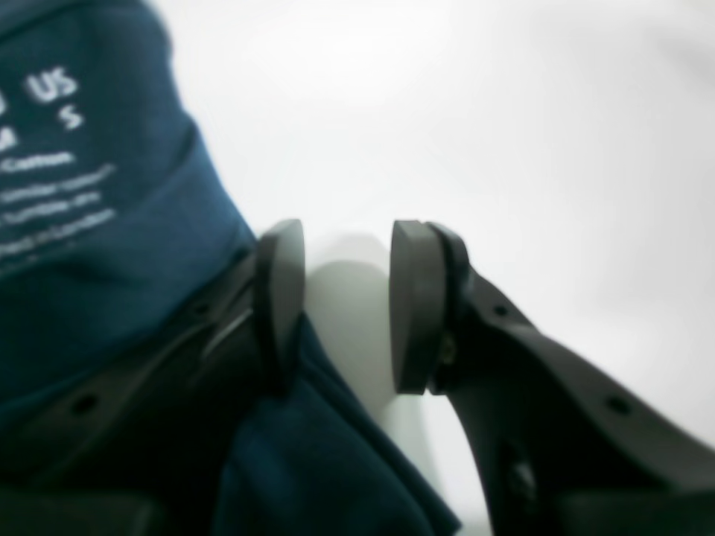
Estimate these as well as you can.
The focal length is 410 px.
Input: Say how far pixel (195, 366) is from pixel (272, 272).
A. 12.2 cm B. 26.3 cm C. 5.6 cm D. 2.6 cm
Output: D. 2.6 cm
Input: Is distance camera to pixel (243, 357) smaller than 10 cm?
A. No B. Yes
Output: B. Yes
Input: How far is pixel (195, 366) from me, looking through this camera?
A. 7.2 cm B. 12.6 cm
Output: A. 7.2 cm
